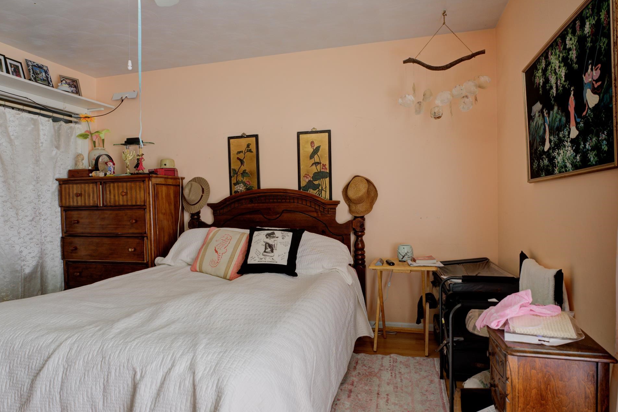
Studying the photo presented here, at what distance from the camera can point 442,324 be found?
2423 millimetres

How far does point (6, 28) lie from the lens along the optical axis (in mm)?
3007

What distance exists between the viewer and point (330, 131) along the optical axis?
3.49m

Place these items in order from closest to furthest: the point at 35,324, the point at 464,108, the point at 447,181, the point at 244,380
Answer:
the point at 244,380 < the point at 35,324 < the point at 464,108 < the point at 447,181

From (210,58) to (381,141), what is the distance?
5.87 ft

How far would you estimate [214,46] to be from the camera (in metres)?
3.41

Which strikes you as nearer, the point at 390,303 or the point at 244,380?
the point at 244,380

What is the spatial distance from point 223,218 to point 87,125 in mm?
1823

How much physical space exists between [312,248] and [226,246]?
0.66 m

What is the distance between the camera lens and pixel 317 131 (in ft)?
11.5

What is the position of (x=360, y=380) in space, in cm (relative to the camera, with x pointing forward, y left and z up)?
(246, -33, -111)

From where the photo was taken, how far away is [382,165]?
3.39 metres

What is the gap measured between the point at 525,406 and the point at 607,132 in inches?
38.3

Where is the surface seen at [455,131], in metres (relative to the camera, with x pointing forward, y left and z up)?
(3.22, -1.21, 0.62)

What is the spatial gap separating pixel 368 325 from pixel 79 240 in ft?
8.89

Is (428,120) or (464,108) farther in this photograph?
(428,120)

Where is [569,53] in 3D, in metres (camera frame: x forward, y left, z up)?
(1.64, -1.10, 0.64)

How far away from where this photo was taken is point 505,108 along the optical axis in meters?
2.83

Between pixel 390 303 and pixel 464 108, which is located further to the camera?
pixel 390 303

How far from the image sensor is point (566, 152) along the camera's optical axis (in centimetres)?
170

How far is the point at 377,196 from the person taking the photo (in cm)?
340

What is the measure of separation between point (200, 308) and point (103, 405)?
1.88ft

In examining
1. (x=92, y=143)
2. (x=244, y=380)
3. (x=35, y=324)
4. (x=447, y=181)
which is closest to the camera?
(x=244, y=380)
